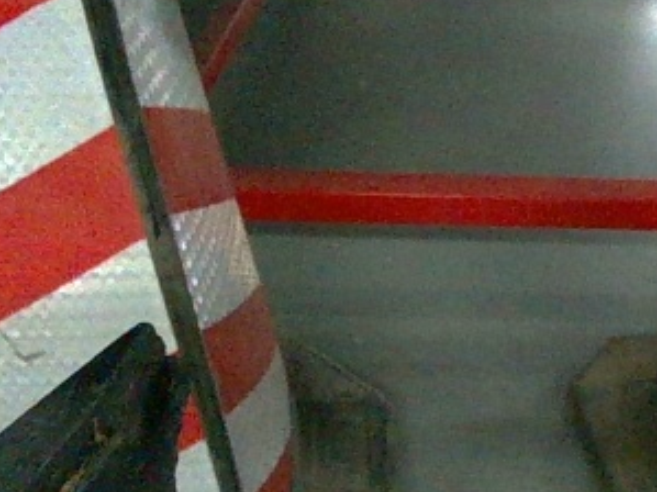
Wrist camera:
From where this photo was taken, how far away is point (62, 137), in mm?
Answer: 425 millimetres
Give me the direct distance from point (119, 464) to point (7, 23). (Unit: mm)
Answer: 356 millimetres
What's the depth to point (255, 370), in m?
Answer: 0.591 metres
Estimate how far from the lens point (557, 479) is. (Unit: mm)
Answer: 753 millimetres
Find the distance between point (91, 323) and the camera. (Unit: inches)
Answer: 18.6 inches
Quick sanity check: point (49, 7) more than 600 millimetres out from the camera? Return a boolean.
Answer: false
